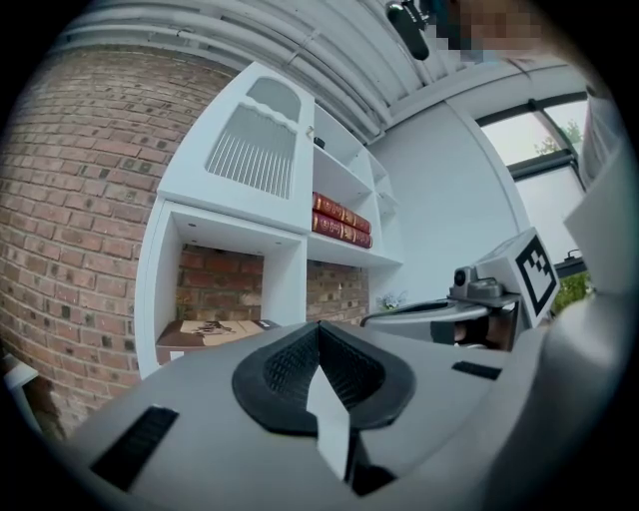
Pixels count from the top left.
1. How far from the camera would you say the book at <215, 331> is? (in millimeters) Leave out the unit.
238
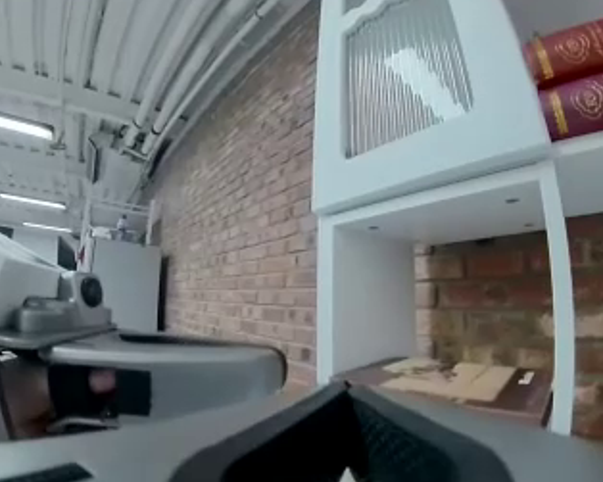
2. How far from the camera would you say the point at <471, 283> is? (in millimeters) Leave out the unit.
500
